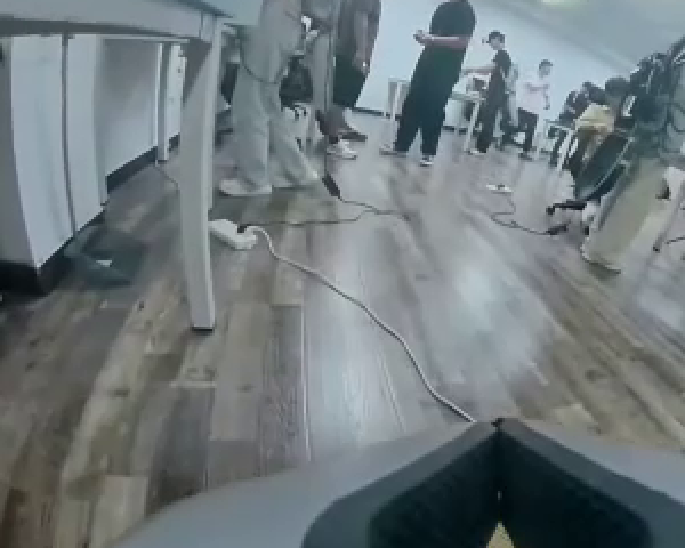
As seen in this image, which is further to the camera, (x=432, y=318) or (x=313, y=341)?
(x=432, y=318)

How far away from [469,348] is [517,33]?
572.7cm

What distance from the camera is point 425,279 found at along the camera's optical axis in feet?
4.303

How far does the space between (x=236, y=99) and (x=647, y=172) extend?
6.936 feet

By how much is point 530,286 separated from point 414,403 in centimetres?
85.9

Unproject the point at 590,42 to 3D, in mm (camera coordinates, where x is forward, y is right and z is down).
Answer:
(4029, 3800, -4048)

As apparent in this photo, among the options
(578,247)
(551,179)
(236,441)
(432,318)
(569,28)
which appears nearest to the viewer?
(236,441)

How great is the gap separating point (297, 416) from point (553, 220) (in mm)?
2273

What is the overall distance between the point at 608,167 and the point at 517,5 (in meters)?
4.851

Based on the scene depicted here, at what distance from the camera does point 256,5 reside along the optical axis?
1.235 meters

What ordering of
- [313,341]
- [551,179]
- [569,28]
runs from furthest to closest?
1. [569,28]
2. [551,179]
3. [313,341]

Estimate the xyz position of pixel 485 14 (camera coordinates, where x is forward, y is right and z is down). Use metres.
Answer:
(4.363, 1.914, -4.196)

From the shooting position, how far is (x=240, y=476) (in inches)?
25.30

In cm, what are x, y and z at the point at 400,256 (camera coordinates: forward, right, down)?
(146.2, 23.9, -7.2)

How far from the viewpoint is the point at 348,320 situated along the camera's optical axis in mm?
1073

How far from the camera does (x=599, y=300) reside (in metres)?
1.251

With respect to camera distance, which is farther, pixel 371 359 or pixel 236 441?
pixel 371 359

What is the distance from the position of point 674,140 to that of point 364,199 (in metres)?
1.743

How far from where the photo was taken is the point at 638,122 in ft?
3.771

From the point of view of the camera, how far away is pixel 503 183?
9.824 feet

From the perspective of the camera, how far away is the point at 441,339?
3.342ft

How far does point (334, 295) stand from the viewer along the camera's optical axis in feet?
3.877

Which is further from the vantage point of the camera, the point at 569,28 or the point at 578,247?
the point at 569,28
